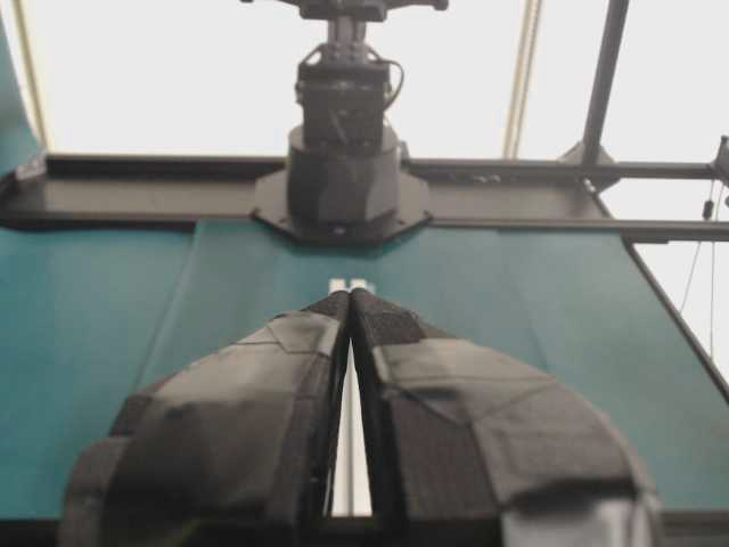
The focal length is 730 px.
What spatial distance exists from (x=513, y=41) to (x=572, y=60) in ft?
0.303

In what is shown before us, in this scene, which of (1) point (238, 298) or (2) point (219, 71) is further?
(2) point (219, 71)

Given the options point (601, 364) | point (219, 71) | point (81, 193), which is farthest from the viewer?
point (219, 71)

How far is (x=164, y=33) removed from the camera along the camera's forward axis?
101.2cm

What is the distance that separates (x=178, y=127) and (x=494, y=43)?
1.577 feet

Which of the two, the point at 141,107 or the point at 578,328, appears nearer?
the point at 578,328

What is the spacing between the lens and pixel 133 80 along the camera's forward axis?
1.046 m

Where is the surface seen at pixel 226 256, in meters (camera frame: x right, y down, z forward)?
(-0.105, -0.010, 0.605)

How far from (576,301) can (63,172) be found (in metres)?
0.549

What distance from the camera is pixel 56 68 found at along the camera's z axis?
1.034m

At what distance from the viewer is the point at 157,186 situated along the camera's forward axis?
2.468ft

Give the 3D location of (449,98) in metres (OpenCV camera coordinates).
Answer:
(0.146, -0.254, 1.080)

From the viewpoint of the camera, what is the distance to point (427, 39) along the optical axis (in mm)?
1034

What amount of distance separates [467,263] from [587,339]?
12.0 centimetres

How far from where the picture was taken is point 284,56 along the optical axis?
1038 millimetres

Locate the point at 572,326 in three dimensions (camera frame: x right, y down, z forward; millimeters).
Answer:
(166, 43, 543)

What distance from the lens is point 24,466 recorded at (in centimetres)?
39.8

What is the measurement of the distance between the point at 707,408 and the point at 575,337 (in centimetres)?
10.0

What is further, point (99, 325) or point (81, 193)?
point (81, 193)

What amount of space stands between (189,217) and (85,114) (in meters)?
0.504

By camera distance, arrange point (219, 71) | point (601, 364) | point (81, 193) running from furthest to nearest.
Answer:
point (219, 71) > point (81, 193) > point (601, 364)

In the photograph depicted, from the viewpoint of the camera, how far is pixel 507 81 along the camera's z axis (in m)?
1.068

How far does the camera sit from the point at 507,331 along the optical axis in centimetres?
52.0
